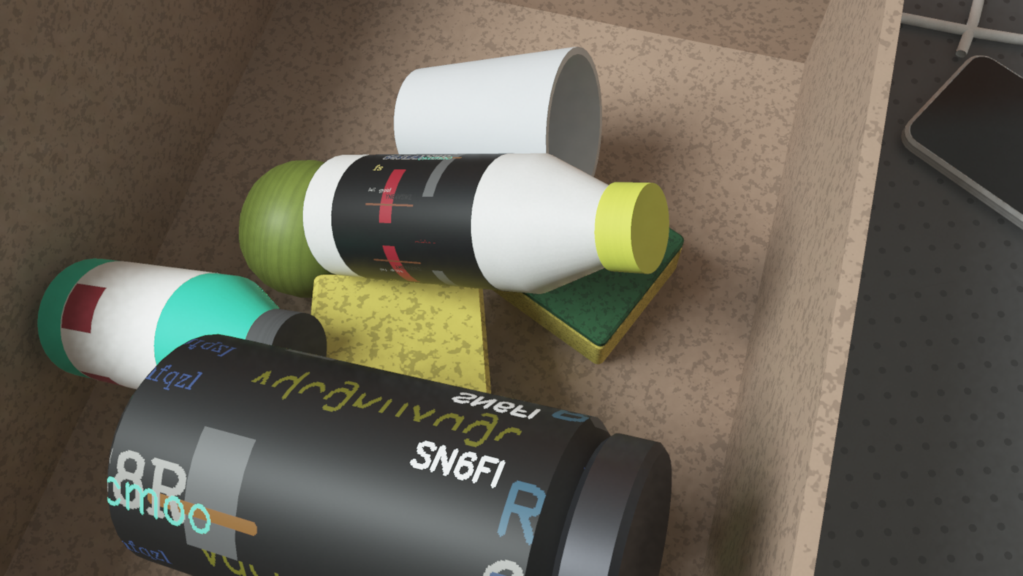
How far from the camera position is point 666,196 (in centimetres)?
44.8

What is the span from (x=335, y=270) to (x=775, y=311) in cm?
17.6

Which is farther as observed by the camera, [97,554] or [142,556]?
[97,554]

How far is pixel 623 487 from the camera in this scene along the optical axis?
21.1 cm

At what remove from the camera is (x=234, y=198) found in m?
0.459

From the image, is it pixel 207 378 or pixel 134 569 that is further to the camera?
pixel 134 569

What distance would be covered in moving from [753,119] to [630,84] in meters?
0.066

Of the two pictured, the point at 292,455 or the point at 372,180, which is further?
the point at 372,180

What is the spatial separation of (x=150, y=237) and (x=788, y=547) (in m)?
0.336

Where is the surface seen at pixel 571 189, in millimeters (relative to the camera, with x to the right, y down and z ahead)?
(20, -33, 299)

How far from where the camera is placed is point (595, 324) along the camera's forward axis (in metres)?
0.390

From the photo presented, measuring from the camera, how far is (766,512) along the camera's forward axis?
269mm

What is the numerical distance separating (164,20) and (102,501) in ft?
0.715

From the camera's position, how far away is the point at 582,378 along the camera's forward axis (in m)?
0.414

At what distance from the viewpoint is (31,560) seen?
39.4cm

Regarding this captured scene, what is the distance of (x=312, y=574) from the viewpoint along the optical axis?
0.744ft

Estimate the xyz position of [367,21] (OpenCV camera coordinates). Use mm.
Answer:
(-80, -147, 498)
